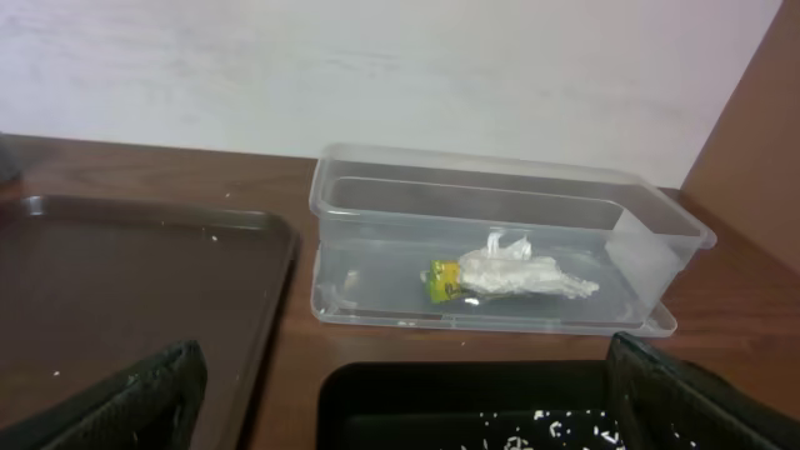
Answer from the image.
What about the wrapper at pixel (443, 280), within 200 millimeters of the jaw tips?
A. Yes
B. No
B.

What about the tissue at pixel (525, 275), within 200 millimeters of the jaw tips?
A. Yes
B. No
B.

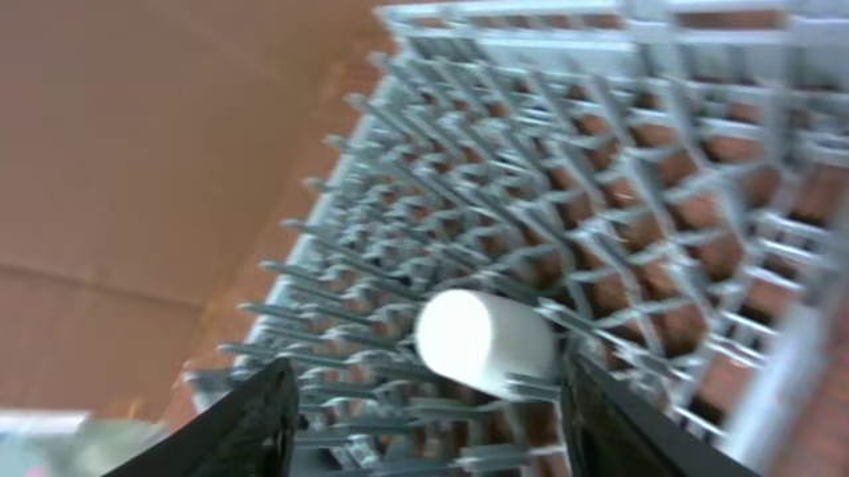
What about the cup, within 80 millimeters of the jaw tips?
A. No
B. Yes
A.

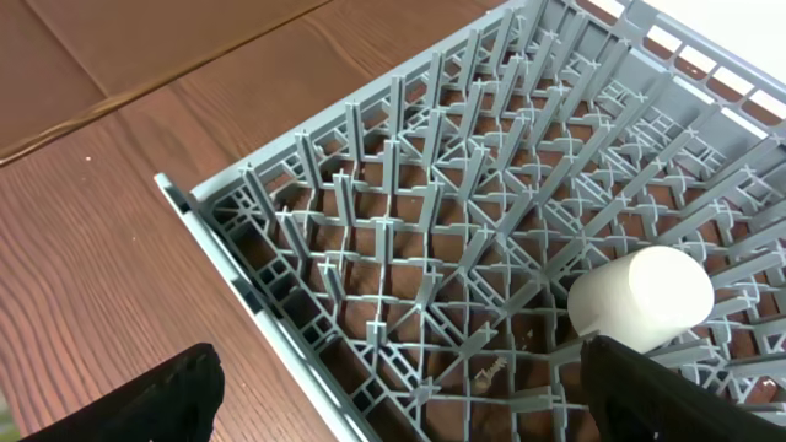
What about the small white cup, within 200 millimeters of the jaw tips?
A. No
B. Yes
A.

